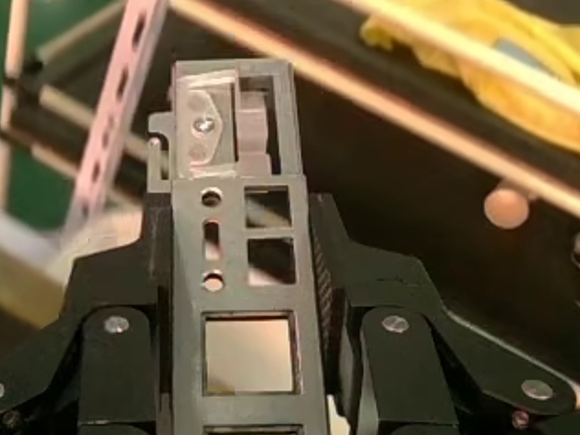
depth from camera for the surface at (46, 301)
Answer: The surface at (46, 301) appears at a camera distance of 519 millimeters.
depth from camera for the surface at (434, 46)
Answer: The surface at (434, 46) appears at a camera distance of 1123 millimeters.
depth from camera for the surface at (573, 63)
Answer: The surface at (573, 63) appears at a camera distance of 1201 millimeters.
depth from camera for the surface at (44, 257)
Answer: The surface at (44, 257) appears at a camera distance of 554 millimeters.
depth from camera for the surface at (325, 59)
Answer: The surface at (325, 59) appears at a camera distance of 1119 millimeters.
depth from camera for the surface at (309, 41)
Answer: The surface at (309, 41) appears at a camera distance of 1109 millimeters.
